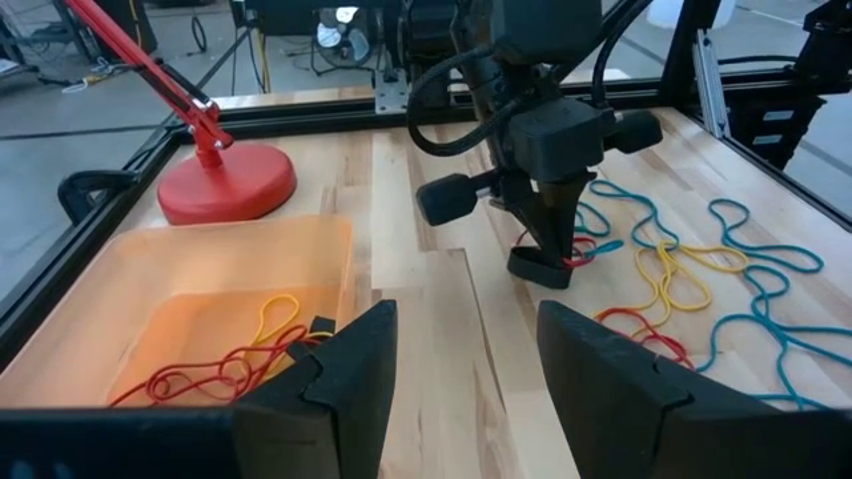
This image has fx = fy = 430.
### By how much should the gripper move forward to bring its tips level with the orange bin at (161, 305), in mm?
Around 223mm.

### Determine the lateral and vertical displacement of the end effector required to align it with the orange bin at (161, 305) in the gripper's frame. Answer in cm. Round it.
Left by 24cm, then down by 12cm.

